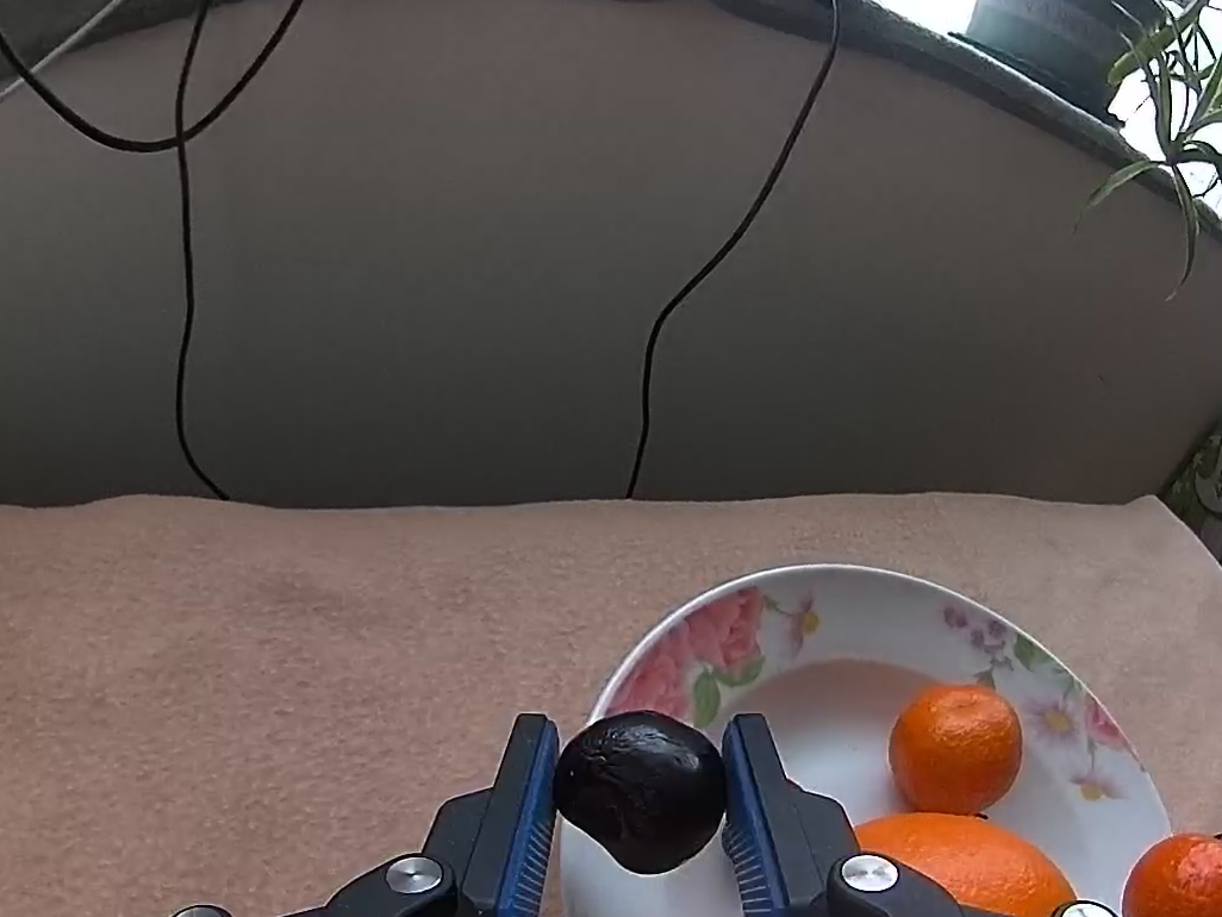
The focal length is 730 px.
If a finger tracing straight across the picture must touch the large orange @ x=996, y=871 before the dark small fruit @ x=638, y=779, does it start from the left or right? right
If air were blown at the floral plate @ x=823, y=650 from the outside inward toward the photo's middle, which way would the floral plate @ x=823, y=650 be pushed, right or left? left
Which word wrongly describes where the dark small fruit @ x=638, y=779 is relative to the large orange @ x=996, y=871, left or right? right
